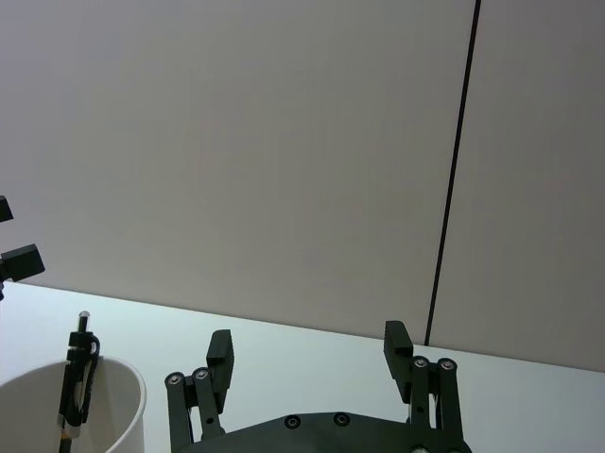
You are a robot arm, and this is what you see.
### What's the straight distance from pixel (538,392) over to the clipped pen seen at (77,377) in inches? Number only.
16.2

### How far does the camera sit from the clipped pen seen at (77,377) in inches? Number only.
8.6

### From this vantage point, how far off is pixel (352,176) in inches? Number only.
14.8

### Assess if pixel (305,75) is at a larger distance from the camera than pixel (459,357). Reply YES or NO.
NO.

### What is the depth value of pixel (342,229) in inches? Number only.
15.7

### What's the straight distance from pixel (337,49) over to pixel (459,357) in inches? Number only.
13.7

